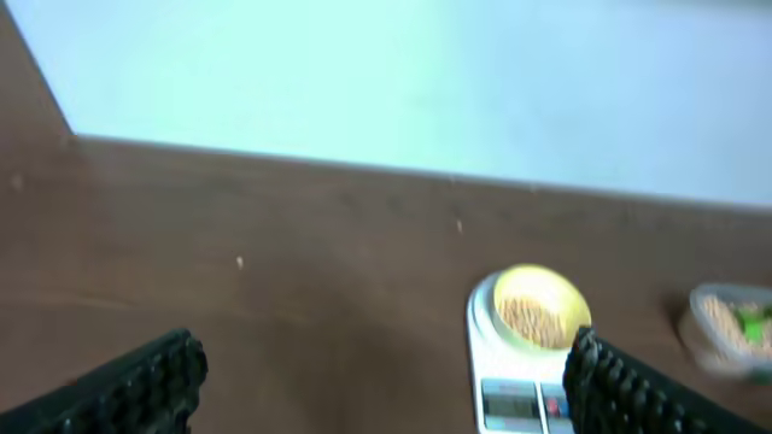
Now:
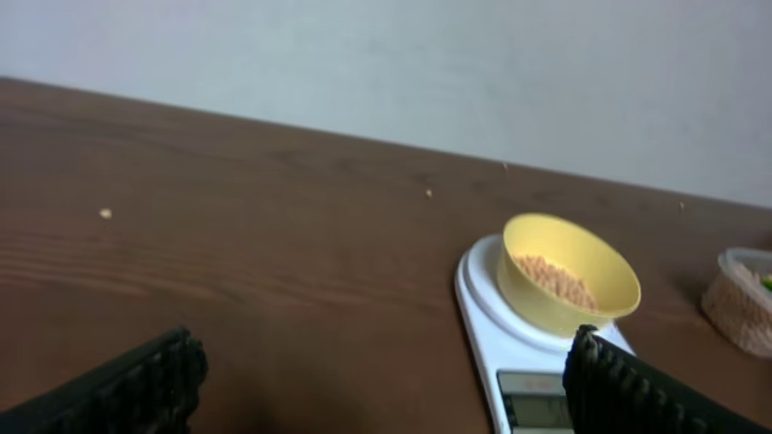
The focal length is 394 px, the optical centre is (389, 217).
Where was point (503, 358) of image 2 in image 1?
[486, 370]
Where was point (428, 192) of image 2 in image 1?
[459, 223]
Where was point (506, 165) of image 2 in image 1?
[534, 188]
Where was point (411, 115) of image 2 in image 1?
[450, 153]
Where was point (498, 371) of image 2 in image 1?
[482, 379]
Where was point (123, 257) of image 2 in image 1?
[253, 293]
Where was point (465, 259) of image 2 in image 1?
[473, 294]
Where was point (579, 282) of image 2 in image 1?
[557, 315]
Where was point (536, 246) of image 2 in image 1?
[527, 286]
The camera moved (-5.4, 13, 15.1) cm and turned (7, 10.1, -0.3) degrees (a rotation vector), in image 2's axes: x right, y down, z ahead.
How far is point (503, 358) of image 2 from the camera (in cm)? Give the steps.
Same point in image 1: (486, 370)
Lens distortion: small
Corrected for the turn = (486, 370) rotated by (-7, -10.1, 0.3) degrees = (417, 424)
Parallax in x = 417 - 503 = -86 px
Pixels from centre = 417 - 389 = 28 px
Depth = (focal length * move right - pixels from centre * move ahead) / parallax = (394 * (-5.4) - 28 * 15.1) / (-86) = (-2127.6 - 422.8) / (-86) = -2550.4 / (-86) = 29.7 cm
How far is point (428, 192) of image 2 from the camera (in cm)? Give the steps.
Same point in image 1: (459, 223)
Lens distortion: small
Corrected for the turn = (459, 223) rotated by (-7, -10.1, 0.3) degrees = (389, 271)
Parallax in y = 271 - 192 = 79 px
Pixels from centre = 271 - 217 = 54 px
Depth = (focal length * move down - pixels from centre * move ahead) / parallax = (394 * 13 - 54 * 15.1) / 79 = (5122 - 815.4) / 79 = 4306.6 / 79 = 54.5 cm
